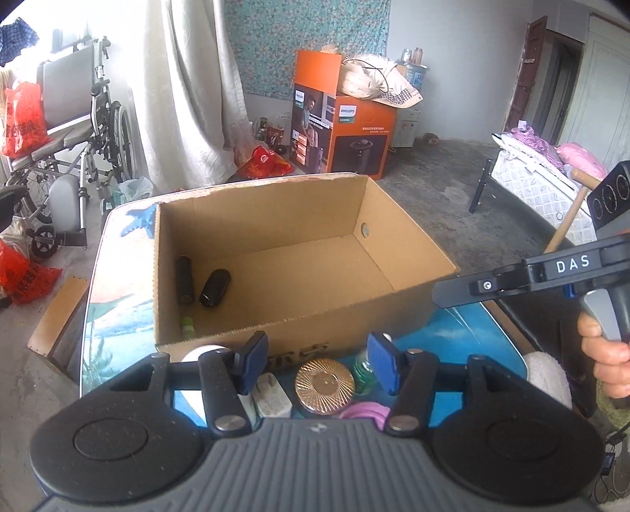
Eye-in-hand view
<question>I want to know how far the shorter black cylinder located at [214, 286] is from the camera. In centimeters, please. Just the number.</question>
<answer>37.5</answer>
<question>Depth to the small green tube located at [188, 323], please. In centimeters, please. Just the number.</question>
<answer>33.4</answer>
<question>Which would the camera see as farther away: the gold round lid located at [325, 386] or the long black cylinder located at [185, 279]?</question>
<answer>long black cylinder</answer>
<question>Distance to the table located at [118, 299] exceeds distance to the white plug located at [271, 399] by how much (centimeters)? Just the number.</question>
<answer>10.7</answer>
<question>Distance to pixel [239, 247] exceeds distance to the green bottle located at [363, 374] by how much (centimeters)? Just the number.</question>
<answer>15.8</answer>
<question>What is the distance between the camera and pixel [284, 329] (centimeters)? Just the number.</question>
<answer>24.4</answer>
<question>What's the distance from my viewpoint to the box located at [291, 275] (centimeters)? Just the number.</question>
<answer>42.8</answer>
